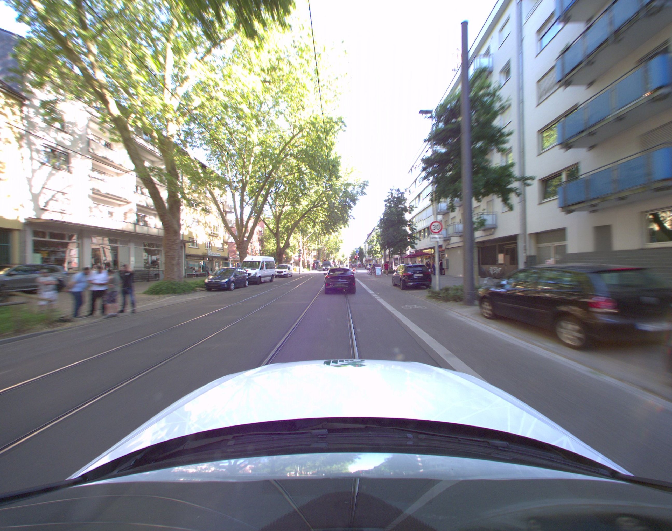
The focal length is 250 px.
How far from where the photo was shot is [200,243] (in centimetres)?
3667

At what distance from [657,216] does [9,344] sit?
2365cm

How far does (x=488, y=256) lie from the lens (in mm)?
19665

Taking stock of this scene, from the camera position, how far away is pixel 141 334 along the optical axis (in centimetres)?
595

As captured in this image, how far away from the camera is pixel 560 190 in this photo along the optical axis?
11.1 m

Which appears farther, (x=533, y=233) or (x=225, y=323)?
(x=533, y=233)

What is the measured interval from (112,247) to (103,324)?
21.5 m

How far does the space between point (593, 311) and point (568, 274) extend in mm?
820

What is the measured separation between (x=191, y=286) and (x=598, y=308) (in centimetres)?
1831

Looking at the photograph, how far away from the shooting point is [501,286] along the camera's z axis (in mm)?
6401

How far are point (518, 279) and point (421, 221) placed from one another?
32.3 m

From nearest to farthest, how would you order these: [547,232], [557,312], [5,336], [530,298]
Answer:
[557,312]
[530,298]
[5,336]
[547,232]

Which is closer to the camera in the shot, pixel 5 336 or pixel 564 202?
pixel 5 336

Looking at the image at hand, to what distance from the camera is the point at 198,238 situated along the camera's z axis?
3608cm

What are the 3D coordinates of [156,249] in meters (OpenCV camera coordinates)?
(-21.11, -1.60, 28.89)

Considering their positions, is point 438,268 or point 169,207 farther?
point 438,268

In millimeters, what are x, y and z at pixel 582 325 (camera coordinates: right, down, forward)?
(4136, 1040, 4309)

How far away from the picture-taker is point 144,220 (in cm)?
2801

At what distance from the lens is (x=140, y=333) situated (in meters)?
6.11

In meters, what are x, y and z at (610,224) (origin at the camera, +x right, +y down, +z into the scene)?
(11.07, -1.62, 10.31)

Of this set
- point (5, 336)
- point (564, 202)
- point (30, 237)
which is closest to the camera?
point (5, 336)

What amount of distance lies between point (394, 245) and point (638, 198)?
75.7 ft

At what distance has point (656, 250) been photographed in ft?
28.9
